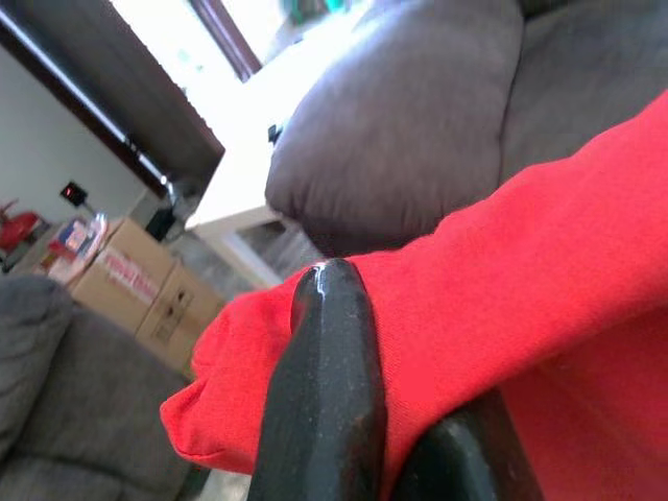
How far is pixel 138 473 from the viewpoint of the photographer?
2.738 ft

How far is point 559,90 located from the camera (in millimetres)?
544

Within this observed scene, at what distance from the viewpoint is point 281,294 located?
0.10 meters

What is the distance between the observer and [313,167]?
1.557ft

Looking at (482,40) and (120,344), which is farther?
(120,344)

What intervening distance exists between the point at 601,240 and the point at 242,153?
43.86 inches

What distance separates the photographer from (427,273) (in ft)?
0.24

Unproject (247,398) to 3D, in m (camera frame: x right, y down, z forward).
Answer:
(-0.018, 0.030, 0.084)

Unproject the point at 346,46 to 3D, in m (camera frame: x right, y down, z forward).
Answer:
(0.012, -0.307, 0.640)

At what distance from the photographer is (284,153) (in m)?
0.51

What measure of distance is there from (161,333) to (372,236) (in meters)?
0.79

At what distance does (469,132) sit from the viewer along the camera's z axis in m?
0.48

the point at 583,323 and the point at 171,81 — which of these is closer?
the point at 583,323

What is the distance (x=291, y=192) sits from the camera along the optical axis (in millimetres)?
494

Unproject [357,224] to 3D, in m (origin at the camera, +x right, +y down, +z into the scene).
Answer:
(0.022, -0.027, 0.481)

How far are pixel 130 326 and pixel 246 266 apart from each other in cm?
30.9

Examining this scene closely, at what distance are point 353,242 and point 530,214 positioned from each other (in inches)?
17.75

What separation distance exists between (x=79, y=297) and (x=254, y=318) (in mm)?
991

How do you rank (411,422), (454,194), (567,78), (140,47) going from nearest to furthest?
(411,422)
(454,194)
(567,78)
(140,47)

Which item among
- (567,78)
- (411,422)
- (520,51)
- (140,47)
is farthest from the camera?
(140,47)

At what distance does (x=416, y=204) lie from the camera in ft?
1.46

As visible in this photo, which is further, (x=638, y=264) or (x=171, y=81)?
(x=171, y=81)

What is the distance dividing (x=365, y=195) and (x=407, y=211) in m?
0.05
